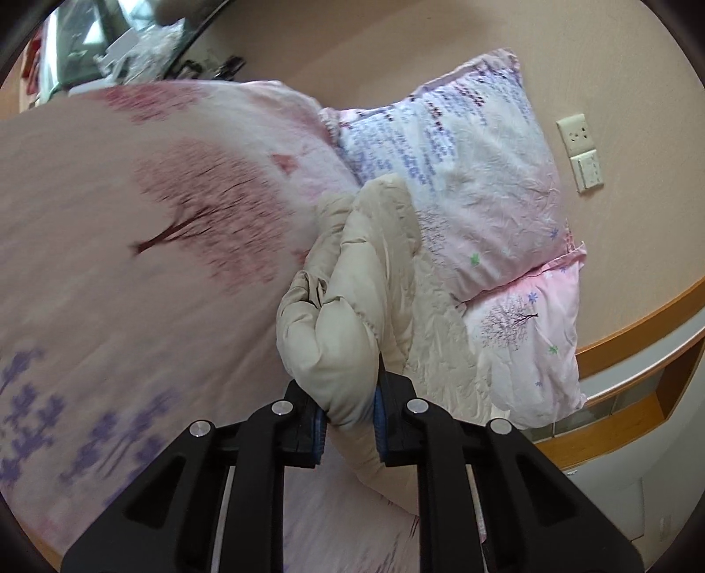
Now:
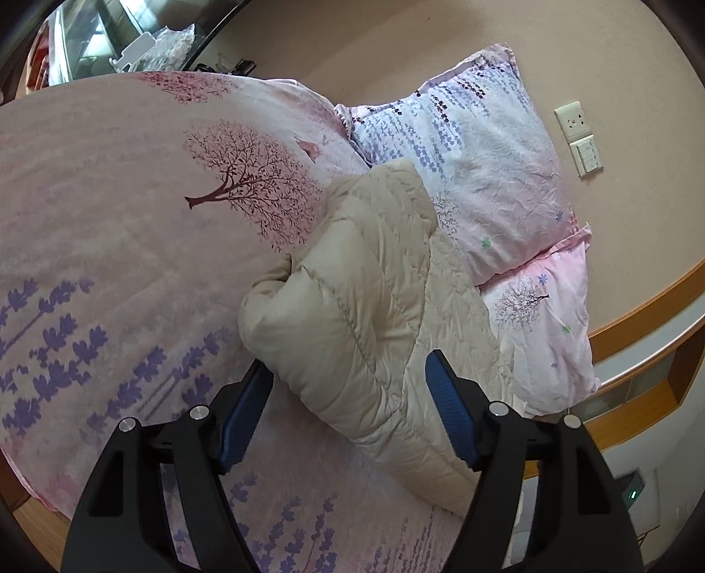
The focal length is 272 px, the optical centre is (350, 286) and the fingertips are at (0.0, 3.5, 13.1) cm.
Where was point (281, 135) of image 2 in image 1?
[252, 149]
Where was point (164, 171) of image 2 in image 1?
[109, 214]
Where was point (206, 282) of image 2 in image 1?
[152, 339]
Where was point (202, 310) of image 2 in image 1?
[150, 370]
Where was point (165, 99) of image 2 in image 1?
[119, 121]
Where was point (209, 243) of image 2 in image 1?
[155, 295]
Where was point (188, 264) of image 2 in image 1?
[132, 321]
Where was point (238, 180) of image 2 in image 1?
[192, 213]
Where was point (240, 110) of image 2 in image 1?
[207, 123]
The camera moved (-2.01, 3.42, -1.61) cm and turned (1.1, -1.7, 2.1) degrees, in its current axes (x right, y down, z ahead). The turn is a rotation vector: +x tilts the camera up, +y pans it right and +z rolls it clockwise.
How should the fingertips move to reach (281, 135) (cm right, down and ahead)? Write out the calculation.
Same point in image 1: (252, 149)
Lens distortion: too large to triangulate
Depth ≈ 24.3 cm
Right of the camera ≈ -7.1 cm
Down from the camera ≈ -15.6 cm
From the fingertips = (right, down, depth) - fingertips = (-7.1, -15.6, 24.3) - (0.0, 3.5, 13.1) = (-7.1, -19.1, 11.2) cm
Between the fingers? no
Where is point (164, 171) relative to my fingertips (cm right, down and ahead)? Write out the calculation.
Same point in image 1: (109, 214)
Lens distortion: too large to triangulate
Depth ≈ 11.9 cm
Right of the camera ≈ -10.7 cm
Down from the camera ≈ -6.6 cm
From the fingertips = (right, down, depth) - fingertips = (-10.7, -6.6, 11.9) - (0.0, 3.5, 13.1) = (-10.7, -10.1, -1.2) cm
Between the fingers? no
